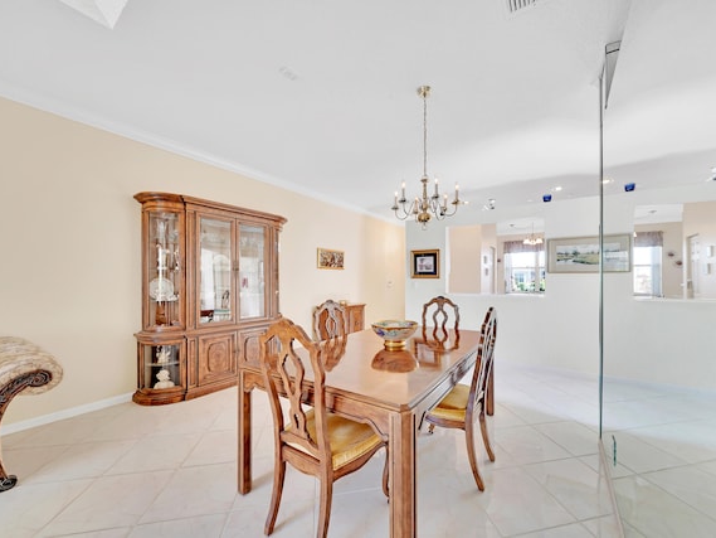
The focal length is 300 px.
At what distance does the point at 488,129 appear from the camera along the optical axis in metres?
2.74

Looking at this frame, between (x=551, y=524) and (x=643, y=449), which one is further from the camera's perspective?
(x=643, y=449)

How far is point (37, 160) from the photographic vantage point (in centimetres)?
252

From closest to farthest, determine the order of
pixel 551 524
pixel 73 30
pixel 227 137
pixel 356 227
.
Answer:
pixel 551 524, pixel 73 30, pixel 227 137, pixel 356 227

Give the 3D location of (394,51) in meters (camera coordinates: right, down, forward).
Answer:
(0.23, -1.32, 1.82)

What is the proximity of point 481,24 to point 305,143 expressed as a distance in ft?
6.49

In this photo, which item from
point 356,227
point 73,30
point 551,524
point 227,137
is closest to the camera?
point 551,524

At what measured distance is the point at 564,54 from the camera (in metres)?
1.77

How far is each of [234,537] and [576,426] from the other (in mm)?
2516

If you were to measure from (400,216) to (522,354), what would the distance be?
399cm

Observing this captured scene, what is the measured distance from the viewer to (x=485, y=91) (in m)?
2.18

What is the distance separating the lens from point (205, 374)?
3.17 m

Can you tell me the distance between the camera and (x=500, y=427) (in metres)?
2.38

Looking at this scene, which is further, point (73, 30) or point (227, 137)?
point (227, 137)

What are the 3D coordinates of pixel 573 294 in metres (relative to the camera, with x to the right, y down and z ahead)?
(2.80, 0.32, 3.77)

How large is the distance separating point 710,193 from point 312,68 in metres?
2.35

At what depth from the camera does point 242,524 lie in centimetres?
150

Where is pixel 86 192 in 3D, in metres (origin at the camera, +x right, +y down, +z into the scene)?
(-2.33, -0.66, 2.75)

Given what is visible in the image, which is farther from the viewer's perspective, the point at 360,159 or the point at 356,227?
the point at 356,227

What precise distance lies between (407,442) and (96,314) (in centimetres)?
300

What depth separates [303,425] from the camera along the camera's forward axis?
135cm

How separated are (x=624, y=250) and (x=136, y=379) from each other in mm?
5389

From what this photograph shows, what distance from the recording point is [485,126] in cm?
270
